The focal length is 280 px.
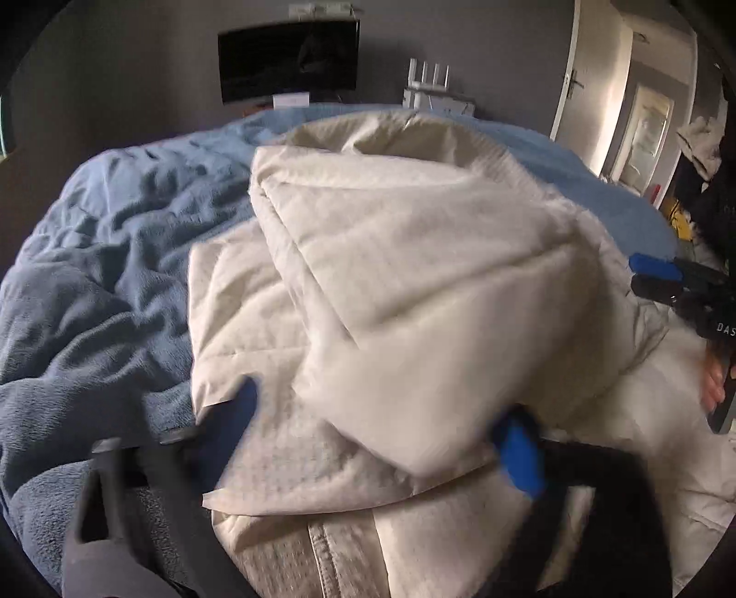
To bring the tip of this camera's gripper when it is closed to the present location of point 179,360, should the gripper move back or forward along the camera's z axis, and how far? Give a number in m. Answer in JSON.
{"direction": "forward", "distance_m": 0.066}

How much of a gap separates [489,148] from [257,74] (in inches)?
58.80

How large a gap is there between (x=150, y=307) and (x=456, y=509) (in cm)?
29.8

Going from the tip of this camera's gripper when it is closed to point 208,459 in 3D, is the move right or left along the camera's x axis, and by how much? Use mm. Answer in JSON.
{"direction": "left", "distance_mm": 41}

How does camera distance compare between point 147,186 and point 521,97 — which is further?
point 521,97

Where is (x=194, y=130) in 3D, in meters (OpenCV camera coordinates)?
(-1.045, -1.033, 1.239)

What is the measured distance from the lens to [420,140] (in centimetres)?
21.0

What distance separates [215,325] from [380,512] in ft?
0.519

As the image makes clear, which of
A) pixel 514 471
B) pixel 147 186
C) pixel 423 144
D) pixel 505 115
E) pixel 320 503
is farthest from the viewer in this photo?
pixel 505 115

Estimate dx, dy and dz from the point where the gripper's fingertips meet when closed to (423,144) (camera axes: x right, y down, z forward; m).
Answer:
(0.047, -0.169, 0.081)

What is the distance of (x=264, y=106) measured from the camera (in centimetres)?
115.9

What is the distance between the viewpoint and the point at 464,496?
11.7 cm

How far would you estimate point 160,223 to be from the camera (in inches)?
11.31

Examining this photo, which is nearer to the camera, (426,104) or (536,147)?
(536,147)

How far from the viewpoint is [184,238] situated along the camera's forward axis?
28.9cm

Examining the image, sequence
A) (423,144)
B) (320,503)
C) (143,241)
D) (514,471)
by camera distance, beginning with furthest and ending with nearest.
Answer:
1. (143,241)
2. (423,144)
3. (320,503)
4. (514,471)

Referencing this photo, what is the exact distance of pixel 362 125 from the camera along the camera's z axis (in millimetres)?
201

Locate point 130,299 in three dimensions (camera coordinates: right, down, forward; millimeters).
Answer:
(-250, -3, 220)

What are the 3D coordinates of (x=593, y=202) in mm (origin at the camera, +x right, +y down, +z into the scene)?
(475, -211, 428)

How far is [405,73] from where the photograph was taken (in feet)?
4.151

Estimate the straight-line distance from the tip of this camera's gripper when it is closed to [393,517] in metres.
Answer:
0.079

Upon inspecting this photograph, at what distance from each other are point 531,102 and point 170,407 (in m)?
2.231

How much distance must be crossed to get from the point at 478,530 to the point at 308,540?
0.086 metres

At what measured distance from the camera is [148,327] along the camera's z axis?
0.204 metres

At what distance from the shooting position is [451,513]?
11.2 cm

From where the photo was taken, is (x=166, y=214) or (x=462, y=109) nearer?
(x=166, y=214)

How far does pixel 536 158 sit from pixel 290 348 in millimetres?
678
